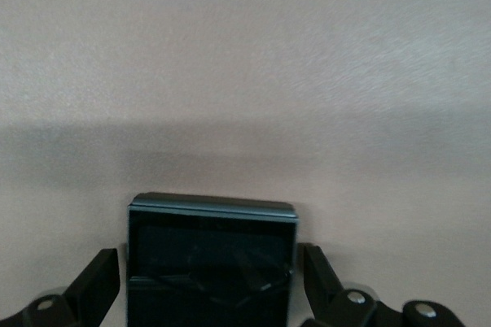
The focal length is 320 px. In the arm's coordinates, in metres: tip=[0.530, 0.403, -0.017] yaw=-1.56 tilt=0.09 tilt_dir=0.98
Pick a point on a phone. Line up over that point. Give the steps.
Phone: at (211, 263)
Going straight down, the gripper lands at: (211, 253)
Gap right in the picture ~ 0.004 m
Gap up in the picture ~ 0.009 m (measured parallel to the ground, though from here the point appears below the landing spot)
Picture right, in the arm's axes = (cos(yaw), sin(yaw)) = (cos(-1.56), sin(-1.56)) = (0.011, -1.000)
Picture up, in the arm's axes = (-sin(yaw), cos(yaw)) = (1.000, 0.011)
Move = gap right * picture right + gap up * picture up = 0.004 * (0.011, -1.000) + 0.009 * (1.000, 0.011) = (0.009, -0.004) m
Target = tip + move = (0.530, 0.403) + (0.009, -0.004) = (0.539, 0.399) m
Distance to move = sqrt(0.009**2 + (-0.004)**2) = 0.010 m
Lined up to begin with (within 0.02 m)? 0.010 < 0.02, so yes
